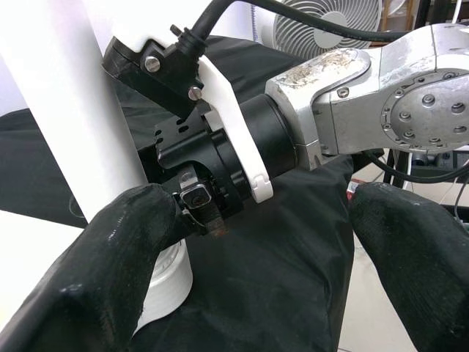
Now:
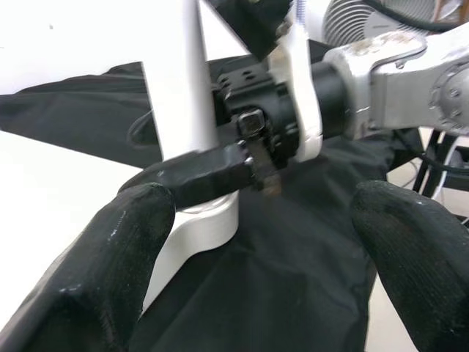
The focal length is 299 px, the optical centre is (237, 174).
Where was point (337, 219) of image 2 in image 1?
[296, 255]
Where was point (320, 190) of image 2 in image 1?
[276, 223]
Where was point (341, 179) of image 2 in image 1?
[297, 207]
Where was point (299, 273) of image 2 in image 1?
[257, 328]
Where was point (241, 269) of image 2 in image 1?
[194, 332]
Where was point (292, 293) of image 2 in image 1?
out of view
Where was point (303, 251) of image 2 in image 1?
[261, 301]
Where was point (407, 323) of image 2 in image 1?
on the gripper
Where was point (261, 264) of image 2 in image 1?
[216, 323]
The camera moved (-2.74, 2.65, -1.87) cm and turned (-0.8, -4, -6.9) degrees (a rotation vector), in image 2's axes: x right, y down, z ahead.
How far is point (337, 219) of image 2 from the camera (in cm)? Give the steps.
In image 1: (296, 255)
Lens distortion: small
Without the rotation = (296, 255) rotated by (0.8, 4, 6.9) degrees = (308, 260)
Shift in y = 260 - 219 = 41 px
Pixels from centre = 260 - 174 = 86 px
Depth = (focal length * move down - pixels from centre * move ahead) / shift = (299 * 2.65 - 86 * (-1.87)) / 41 = (792.35 - (-160.82)) / 41 = 953.17 / 41 = 23.2 cm
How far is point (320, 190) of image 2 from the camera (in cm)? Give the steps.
In image 1: (276, 223)
Lens distortion: small
Without the rotation = (276, 223) rotated by (0.8, 4, 6.9) degrees = (291, 225)
Shift in y = 225 - 190 = 35 px
Pixels from centre = 225 - 174 = 51 px
Depth = (focal length * move down - pixels from centre * move ahead) / shift = (299 * 2.65 - 51 * (-1.87)) / 35 = (792.35 - (-95.37)) / 35 = 887.72 / 35 = 25.4 cm
